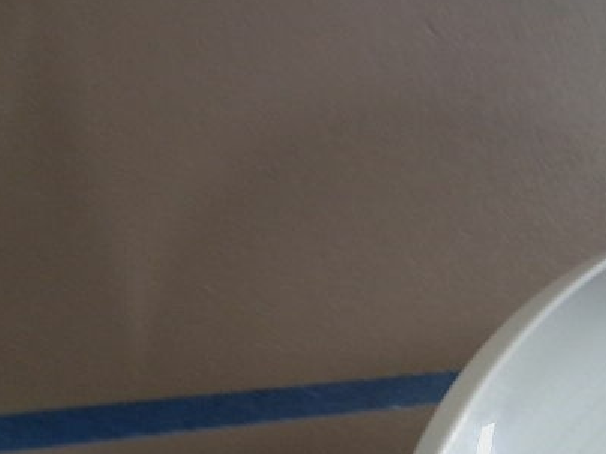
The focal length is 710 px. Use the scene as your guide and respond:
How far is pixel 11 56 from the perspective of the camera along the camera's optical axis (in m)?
0.182

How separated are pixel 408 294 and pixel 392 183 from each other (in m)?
0.034

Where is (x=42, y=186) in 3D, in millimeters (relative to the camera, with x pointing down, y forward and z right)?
(-10, 183, -66)

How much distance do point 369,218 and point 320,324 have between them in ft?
0.114

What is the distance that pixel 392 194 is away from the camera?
0.696 ft

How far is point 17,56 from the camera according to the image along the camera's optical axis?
0.599 feet

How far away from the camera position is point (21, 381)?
0.589ft

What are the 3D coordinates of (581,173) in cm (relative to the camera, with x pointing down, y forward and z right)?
(-1.8, 23.3, 9.2)

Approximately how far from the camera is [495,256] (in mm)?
222

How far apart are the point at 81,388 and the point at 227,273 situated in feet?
0.160

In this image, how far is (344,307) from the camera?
0.206 m

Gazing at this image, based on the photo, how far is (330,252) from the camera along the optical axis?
20.6 centimetres

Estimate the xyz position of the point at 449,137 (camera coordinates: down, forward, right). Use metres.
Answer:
(-0.028, 0.219, 0.045)

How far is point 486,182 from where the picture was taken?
22.2 cm

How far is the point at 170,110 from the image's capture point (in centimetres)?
19.3

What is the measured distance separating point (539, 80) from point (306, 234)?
93mm

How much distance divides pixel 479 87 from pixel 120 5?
0.108m

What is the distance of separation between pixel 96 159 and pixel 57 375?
0.186ft
